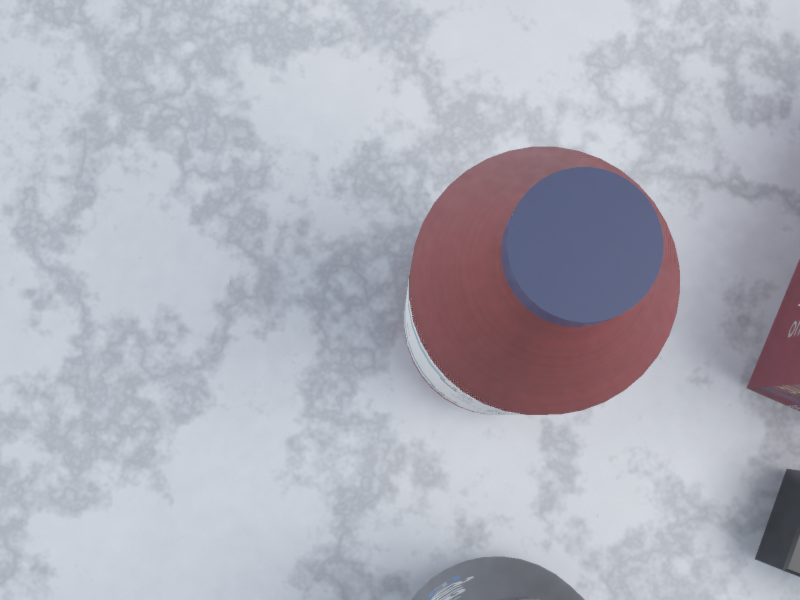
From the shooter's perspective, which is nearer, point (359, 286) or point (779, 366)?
point (779, 366)

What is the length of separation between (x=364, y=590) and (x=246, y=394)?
0.080m

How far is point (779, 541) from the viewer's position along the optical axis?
41.9 centimetres

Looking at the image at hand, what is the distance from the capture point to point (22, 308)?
445mm

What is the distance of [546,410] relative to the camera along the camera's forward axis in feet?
0.975

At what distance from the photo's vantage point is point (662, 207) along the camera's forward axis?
44.9 centimetres

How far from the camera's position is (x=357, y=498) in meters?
0.439

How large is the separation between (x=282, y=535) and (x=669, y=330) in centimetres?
18.9

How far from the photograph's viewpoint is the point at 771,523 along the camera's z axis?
434 millimetres

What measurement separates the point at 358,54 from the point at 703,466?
0.628 feet

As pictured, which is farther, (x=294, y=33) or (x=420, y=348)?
(x=294, y=33)

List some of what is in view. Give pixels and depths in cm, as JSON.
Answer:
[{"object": "bottle", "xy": [556, 271], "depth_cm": 23.9}]

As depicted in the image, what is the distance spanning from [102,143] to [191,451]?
0.115 m

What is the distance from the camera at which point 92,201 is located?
0.448m

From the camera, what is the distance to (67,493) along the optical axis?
43.9 centimetres

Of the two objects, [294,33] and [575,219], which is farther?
[294,33]

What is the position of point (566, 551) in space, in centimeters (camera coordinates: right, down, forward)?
(5.8, 8.8, 43.8)

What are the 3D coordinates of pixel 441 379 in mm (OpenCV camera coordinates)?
(11, 22, 344)
